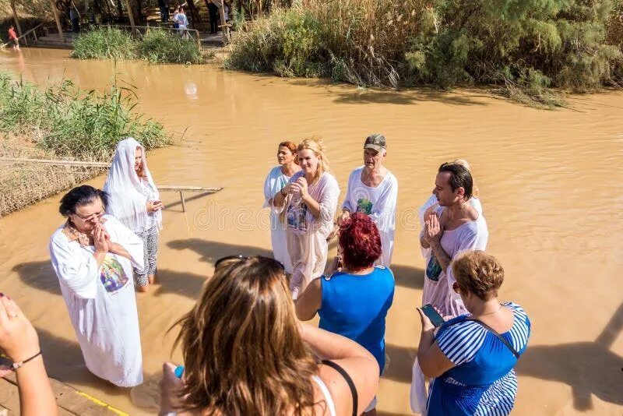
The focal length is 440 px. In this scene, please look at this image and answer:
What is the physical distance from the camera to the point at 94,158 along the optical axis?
7.06 metres

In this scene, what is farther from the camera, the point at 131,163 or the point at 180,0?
the point at 180,0

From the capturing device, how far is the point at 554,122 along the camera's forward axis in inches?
359

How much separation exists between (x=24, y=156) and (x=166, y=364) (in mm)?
6829

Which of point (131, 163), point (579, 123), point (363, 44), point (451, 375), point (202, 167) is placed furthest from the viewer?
point (363, 44)

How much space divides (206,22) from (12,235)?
2019 centimetres

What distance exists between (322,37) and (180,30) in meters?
7.24

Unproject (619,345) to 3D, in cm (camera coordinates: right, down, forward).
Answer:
(249, 111, 354)

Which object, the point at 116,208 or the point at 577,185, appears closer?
the point at 116,208

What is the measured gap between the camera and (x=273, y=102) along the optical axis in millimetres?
11188

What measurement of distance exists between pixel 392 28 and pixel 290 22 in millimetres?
3243

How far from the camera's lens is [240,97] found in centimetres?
1175

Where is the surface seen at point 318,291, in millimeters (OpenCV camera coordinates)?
(37, 420, 2195)

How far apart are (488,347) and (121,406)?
258 cm

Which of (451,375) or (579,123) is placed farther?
(579,123)

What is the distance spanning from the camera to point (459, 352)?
6.29 feet

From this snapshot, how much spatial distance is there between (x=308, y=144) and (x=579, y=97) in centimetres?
1012

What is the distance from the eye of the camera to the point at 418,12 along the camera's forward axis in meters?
11.6

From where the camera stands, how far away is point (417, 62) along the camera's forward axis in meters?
11.3

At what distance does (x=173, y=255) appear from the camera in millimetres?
5113

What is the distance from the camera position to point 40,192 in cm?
627

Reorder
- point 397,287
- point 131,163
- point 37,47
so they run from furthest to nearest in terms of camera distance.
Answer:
1. point 37,47
2. point 397,287
3. point 131,163

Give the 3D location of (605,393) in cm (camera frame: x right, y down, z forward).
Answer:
(210, 132, 313)
